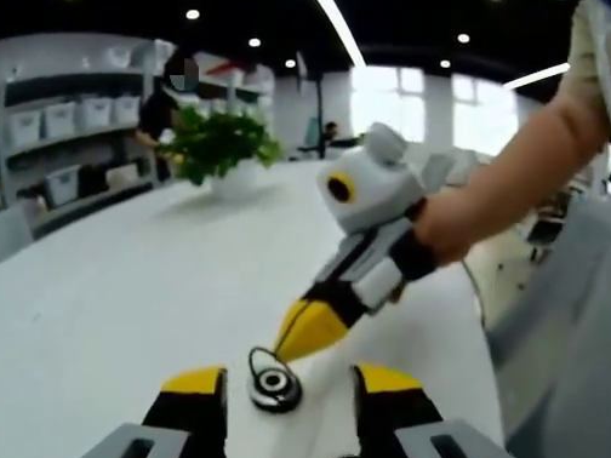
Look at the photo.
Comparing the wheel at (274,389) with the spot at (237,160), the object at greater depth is the spot at (237,160).
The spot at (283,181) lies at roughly 1046 millimetres from the camera.
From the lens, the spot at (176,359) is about 205 millimetres away.
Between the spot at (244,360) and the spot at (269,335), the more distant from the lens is the spot at (269,335).
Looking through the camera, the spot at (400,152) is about 185 millimetres away.
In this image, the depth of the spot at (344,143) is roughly 3444 millimetres.
